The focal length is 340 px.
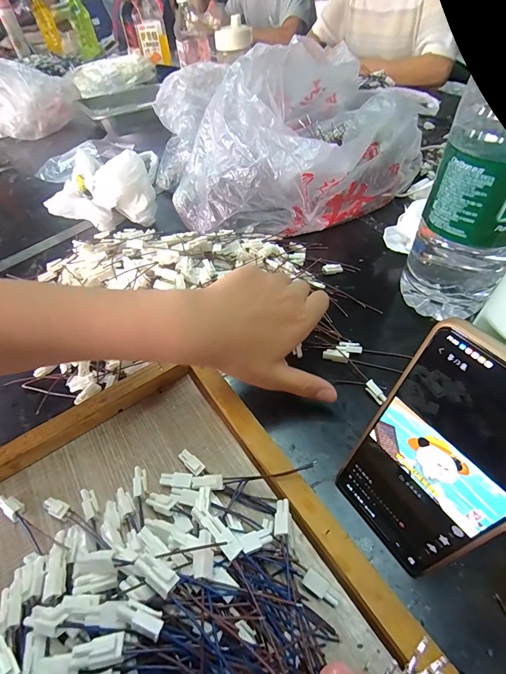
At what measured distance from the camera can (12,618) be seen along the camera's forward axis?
0.657ft

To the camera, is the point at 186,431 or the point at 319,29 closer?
the point at 186,431

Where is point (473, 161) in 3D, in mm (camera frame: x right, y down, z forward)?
(169, -134, 257)

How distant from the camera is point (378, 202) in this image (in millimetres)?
521

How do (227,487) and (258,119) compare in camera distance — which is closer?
(227,487)

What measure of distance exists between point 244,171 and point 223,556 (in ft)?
1.295

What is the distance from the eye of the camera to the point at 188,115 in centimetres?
56.4

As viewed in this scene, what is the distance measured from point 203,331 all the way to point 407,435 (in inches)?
5.86

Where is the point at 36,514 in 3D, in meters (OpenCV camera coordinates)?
(-0.173, 0.142, 0.267)

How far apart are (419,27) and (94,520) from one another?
137.2 cm

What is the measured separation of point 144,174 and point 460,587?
57.1 centimetres

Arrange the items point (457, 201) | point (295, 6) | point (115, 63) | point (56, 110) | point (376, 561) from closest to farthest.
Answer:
point (376, 561)
point (457, 201)
point (56, 110)
point (115, 63)
point (295, 6)

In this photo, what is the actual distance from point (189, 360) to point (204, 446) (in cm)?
8.8

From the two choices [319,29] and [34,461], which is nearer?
[34,461]

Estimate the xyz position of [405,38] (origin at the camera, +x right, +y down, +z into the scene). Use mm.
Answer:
(451, -881, 989)

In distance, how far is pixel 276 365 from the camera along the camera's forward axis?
0.900ft

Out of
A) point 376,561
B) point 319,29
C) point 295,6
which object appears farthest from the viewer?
point 295,6

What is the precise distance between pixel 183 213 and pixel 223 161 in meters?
0.099

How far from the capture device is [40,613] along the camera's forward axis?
19.2 cm

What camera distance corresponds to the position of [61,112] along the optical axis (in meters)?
0.923

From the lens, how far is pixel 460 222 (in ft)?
0.943

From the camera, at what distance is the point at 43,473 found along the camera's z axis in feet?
0.951

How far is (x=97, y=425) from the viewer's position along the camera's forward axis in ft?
1.032
